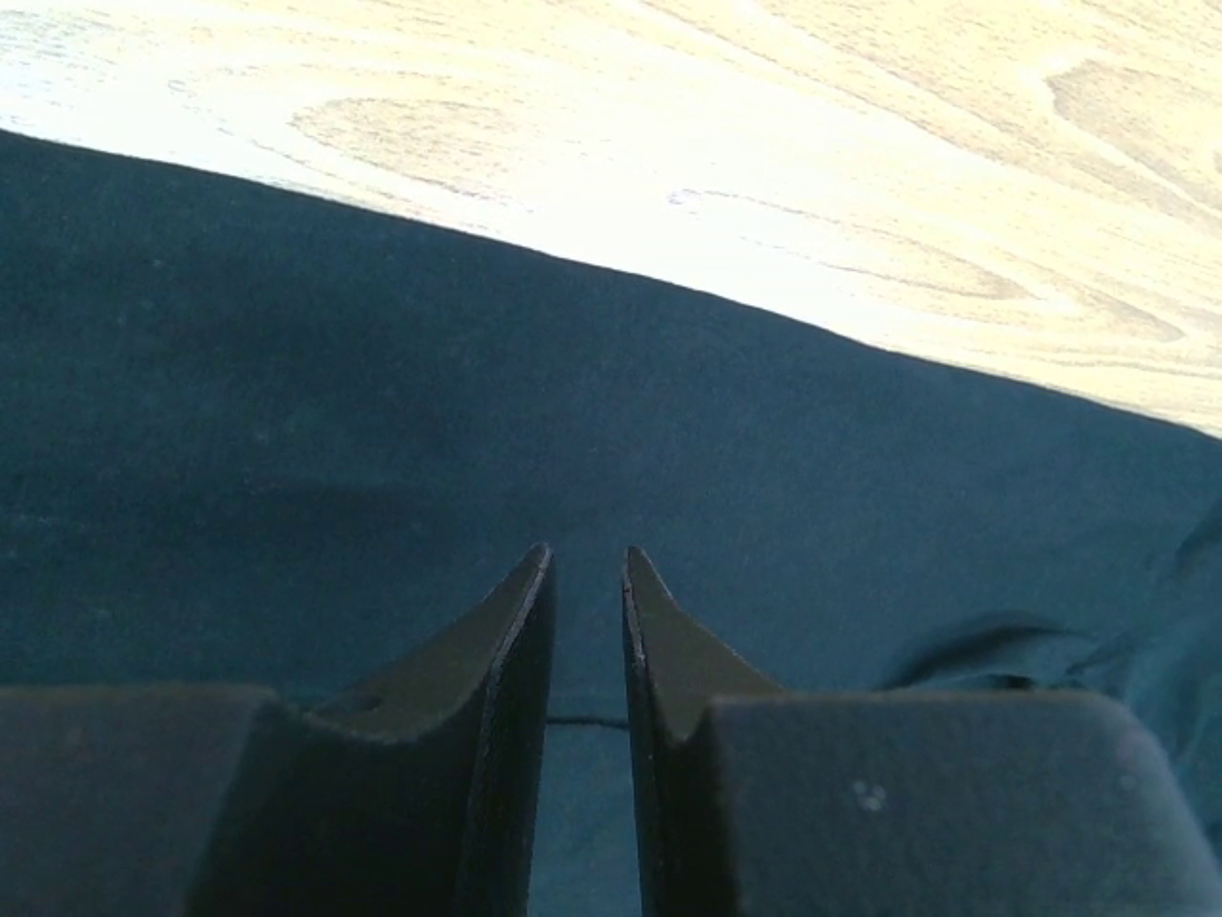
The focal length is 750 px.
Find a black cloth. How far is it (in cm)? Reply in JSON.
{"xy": [294, 419], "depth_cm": 17.2}
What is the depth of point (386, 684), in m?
0.081
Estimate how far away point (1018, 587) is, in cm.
29.9
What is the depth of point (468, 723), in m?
0.067
